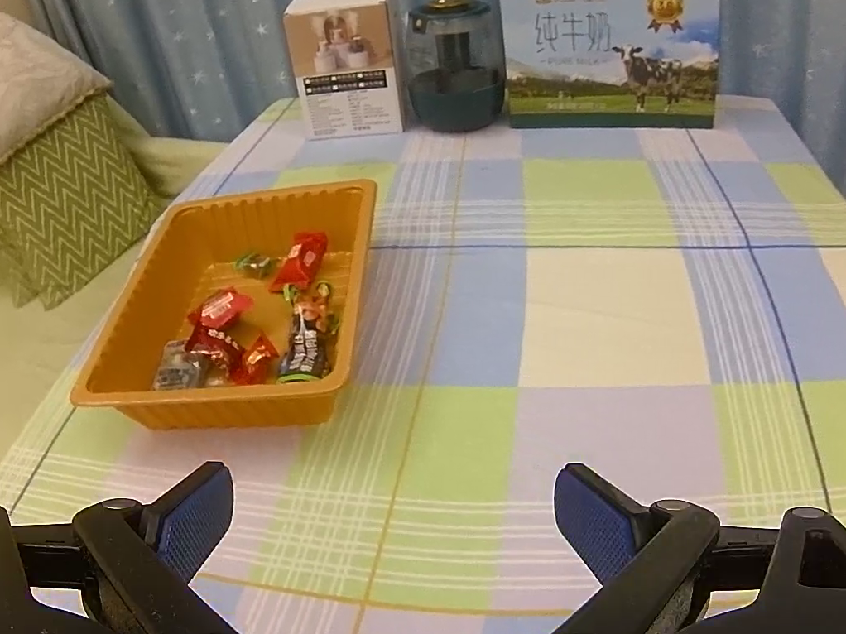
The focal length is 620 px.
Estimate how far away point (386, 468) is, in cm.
41.3
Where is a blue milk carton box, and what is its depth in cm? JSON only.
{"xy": [609, 40], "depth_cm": 66.7}
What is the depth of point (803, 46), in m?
0.722
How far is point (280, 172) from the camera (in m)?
0.764
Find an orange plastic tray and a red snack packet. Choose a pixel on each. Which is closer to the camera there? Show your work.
Orange plastic tray: at (199, 239), depth ~ 61.2 cm
Red snack packet: at (228, 302), depth ~ 51.6 cm
Comparison: 51.6 < 61.2
Answer: red snack packet
